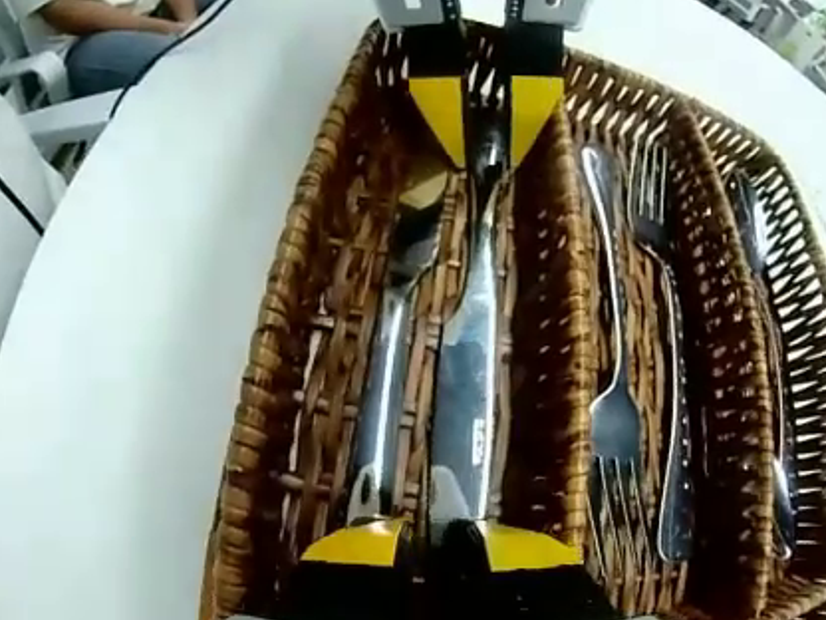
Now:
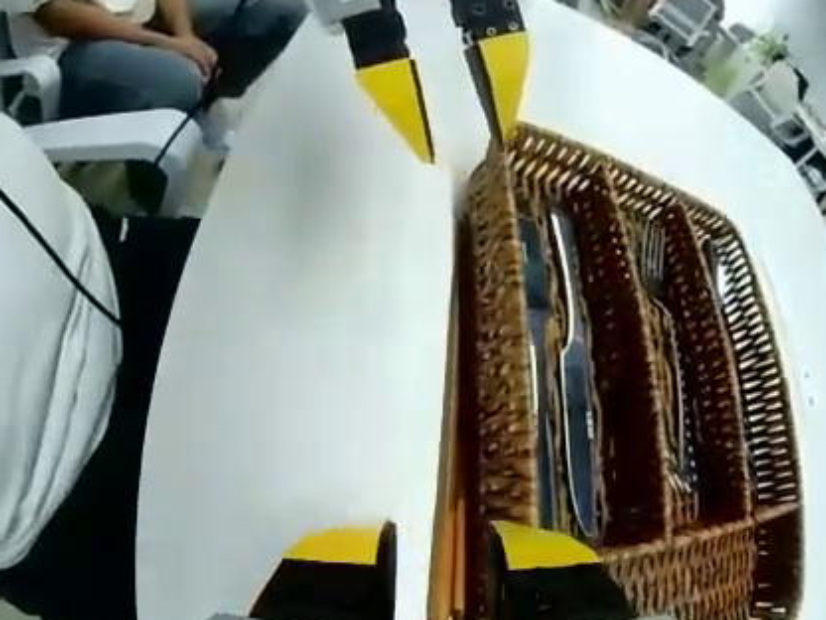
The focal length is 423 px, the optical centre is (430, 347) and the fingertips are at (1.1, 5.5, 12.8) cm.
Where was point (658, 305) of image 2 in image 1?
[651, 255]
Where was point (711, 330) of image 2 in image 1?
[734, 293]
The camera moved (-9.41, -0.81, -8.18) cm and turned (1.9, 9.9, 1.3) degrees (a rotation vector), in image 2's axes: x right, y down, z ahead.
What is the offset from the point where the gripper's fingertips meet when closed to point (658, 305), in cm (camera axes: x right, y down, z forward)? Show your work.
Same point in image 1: (651, 255)
Lens distortion: too large to triangulate
Depth by eye ≈ 27.5 cm
Right of the camera ≈ 16.6 cm
Down from the camera ≈ -3.1 cm
From the fingertips = (right, down, depth) - fingertips = (16.6, -3.1, 27.5) - (1.1, 5.5, 12.8) = (15.5, -8.6, 14.7) cm
Would closing now pinch that exact spot? no
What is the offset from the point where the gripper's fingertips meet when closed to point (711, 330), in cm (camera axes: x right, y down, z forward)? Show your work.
Same point in image 1: (734, 293)
Lens distortion: too large to triangulate
Depth by eye ≈ 24.3 cm
Right of the camera ≈ 19.3 cm
Down from the camera ≈ -1.2 cm
From the fingertips = (right, down, depth) - fingertips = (19.3, -1.2, 24.3) - (1.1, 5.5, 12.8) = (18.2, -6.7, 11.5) cm
Would closing now pinch that exact spot? no
